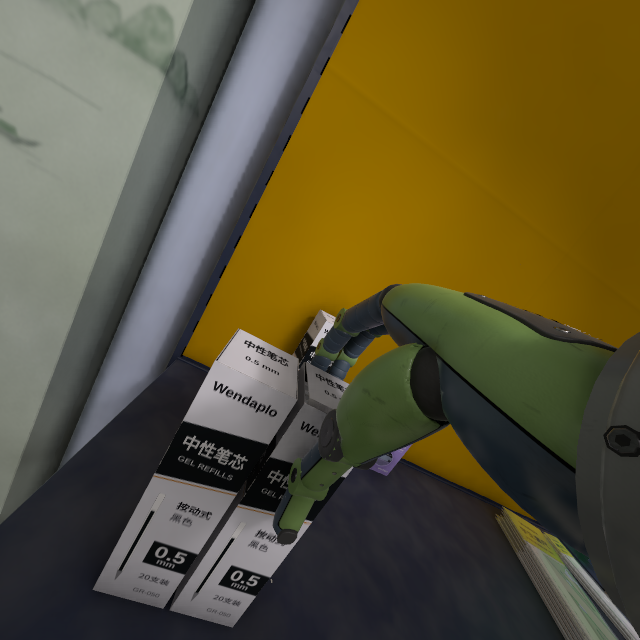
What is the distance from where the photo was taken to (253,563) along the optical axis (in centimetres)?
17.6

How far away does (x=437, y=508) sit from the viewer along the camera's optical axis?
45.1 centimetres

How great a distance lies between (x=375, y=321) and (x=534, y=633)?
498 mm

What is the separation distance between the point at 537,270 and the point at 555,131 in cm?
19.4

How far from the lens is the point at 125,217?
0.397 m

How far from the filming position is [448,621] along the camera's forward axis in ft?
0.939

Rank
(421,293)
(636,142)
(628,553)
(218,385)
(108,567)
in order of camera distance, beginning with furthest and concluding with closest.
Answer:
1. (636,142)
2. (108,567)
3. (218,385)
4. (421,293)
5. (628,553)

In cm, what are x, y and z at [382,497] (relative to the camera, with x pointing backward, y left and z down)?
(-40.1, -9.5, 26.9)

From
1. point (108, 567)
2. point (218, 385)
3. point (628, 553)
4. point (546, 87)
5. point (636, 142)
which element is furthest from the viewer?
point (636, 142)

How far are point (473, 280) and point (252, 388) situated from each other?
415 millimetres

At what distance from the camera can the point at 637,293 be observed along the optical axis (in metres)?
0.451

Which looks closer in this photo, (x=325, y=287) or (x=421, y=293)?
(x=421, y=293)

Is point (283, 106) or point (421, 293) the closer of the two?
point (421, 293)

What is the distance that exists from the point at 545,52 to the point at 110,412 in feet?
2.997

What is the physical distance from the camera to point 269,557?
6.91 inches

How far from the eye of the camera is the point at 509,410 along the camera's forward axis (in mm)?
52

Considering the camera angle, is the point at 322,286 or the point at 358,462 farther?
the point at 322,286

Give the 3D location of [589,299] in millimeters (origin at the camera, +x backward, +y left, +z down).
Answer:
(-449, -457, -35)

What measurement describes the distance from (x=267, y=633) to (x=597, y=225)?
2.121 feet

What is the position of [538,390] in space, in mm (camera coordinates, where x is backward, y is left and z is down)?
(-50, -41, 13)

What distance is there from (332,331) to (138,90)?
1.324 feet

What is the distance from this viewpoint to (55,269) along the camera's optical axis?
38.4cm

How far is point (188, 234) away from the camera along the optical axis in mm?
447
